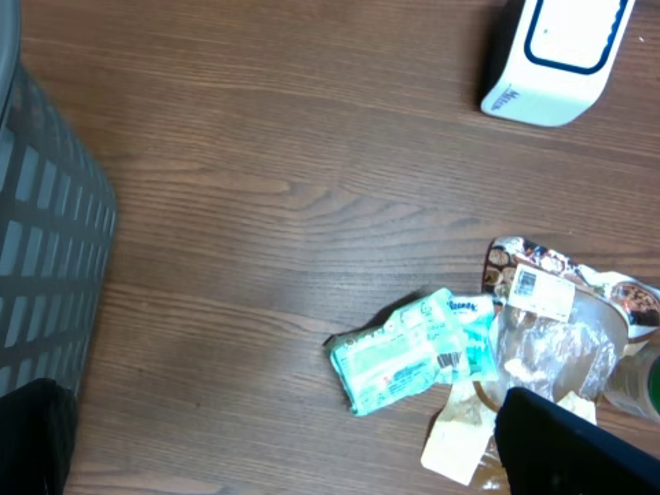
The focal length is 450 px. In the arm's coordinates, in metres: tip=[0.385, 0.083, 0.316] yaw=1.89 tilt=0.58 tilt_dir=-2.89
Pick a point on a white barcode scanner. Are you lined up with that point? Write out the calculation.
White barcode scanner: pixel (560, 35)
Going straight down, the gripper lands at: (264, 326)
Offset right in the image ≈ 0.246 m
Offset up in the image ≈ 0.249 m
Image right, in the arm's axes = (cos(yaw), sin(yaw)) = (cos(1.89), sin(1.89)) = (-0.314, 0.949)
Image up, in the arm's axes = (-sin(yaw), cos(yaw)) = (-0.949, -0.314)
Move = offset right × image right + offset up × image up = 0.246 × (-0.314, 0.949) + 0.249 × (-0.949, -0.314) = (-0.314, 0.155) m
Goal = tip + move = (0.385, 0.083) + (-0.314, 0.155) = (0.071, 0.238) m
Distance to move = √((-0.314)² + 0.155²) = 0.350 m
Lined up (within 0.02 m)? 0.350 ≥ 0.02, so no
